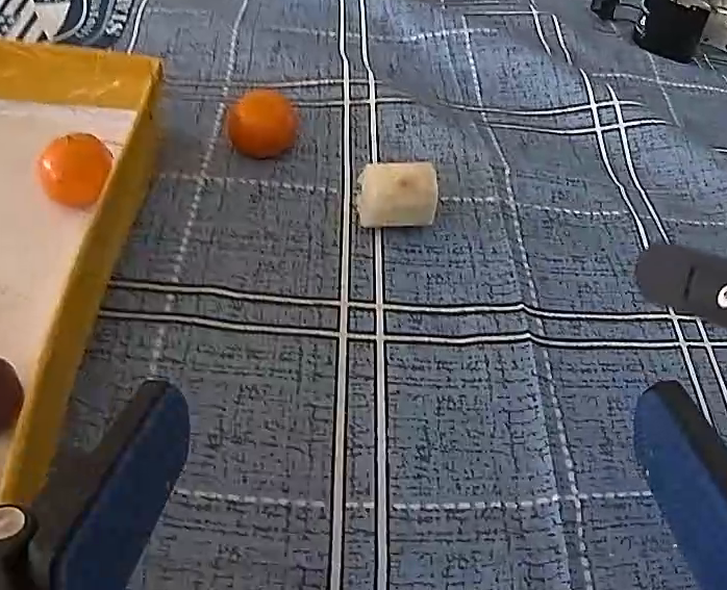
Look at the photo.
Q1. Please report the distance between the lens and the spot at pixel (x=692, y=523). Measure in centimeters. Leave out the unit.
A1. 8.6

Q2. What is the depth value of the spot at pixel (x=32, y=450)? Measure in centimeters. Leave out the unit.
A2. 16.9

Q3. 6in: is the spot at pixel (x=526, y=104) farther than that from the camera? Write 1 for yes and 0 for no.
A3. 1

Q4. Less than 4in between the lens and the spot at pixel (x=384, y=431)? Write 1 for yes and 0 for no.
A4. 0

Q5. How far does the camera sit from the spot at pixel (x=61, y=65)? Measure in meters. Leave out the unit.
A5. 0.290

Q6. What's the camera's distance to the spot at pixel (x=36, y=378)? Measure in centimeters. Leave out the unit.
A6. 17.4

